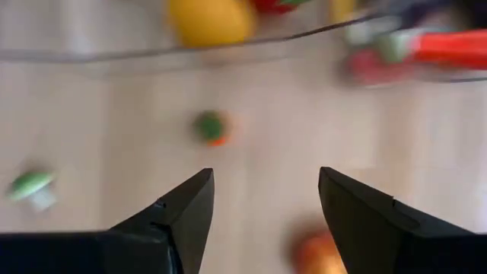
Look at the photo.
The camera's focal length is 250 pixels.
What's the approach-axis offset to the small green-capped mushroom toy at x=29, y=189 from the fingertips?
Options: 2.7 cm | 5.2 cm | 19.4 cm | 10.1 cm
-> 10.1 cm
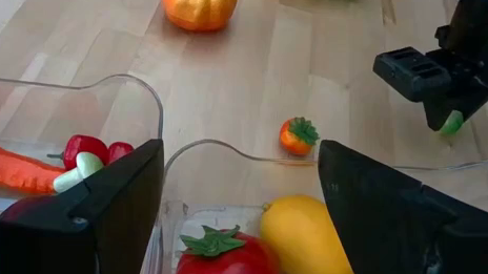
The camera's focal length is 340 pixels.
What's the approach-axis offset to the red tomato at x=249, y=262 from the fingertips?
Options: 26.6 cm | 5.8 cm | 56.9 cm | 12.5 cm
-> 5.8 cm
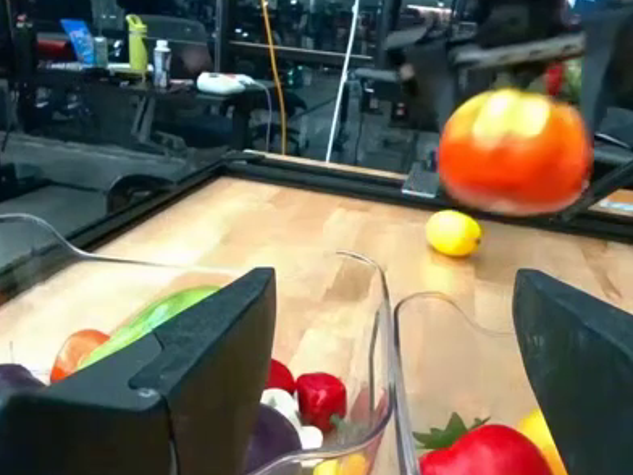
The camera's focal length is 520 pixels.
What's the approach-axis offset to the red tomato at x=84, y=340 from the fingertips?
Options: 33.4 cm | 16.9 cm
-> 16.9 cm
